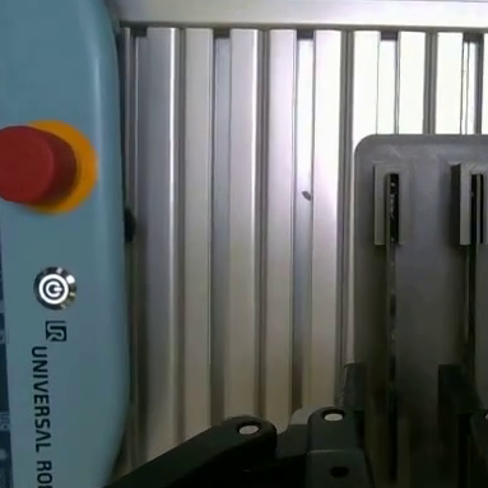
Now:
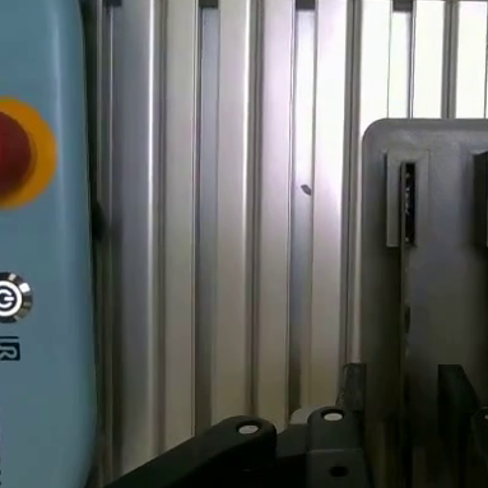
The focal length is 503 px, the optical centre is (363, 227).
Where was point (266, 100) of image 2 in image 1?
[272, 118]
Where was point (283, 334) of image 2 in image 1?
[287, 321]
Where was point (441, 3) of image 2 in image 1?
[422, 34]
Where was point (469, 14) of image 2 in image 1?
[446, 44]
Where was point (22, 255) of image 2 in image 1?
[69, 252]
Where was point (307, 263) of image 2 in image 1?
[307, 259]
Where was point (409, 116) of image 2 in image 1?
[395, 131]
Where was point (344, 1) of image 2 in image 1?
[339, 33]
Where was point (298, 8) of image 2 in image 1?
[299, 38]
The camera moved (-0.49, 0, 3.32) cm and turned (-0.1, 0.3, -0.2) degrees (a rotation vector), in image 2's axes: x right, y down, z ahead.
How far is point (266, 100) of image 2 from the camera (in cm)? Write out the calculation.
Same point in image 1: (272, 118)
Lens distortion: small
Without the rotation = (272, 118) rotated by (0.1, -0.3, 0.2) degrees = (270, 117)
Disparity in y = 117 - 100 = 17 px
Pixels from centre = 117 - 227 = -110 px
Depth = (focal length * move down - pixels from centre * move ahead) / disparity = (503 * 0 - (-110) * 3.32) / 17 = (0 - (-365.2)) / 17 = 365.2 / 17 = 21.5 cm
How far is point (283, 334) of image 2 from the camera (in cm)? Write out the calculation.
Same point in image 1: (287, 321)
Lens distortion: small
Without the rotation = (287, 321) rotated by (0.1, -0.3, 0.2) degrees = (284, 320)
Disparity in y = 320 - 334 = -14 px
Pixels from centre = 320 - 227 = 93 px
Depth = (focal length * move down - pixels from centre * move ahead) / disparity = (503 * 0 - 93 * 3.32) / (-14) = (0 - 308.76) / (-14) = -308.76 / (-14) = 22.1 cm
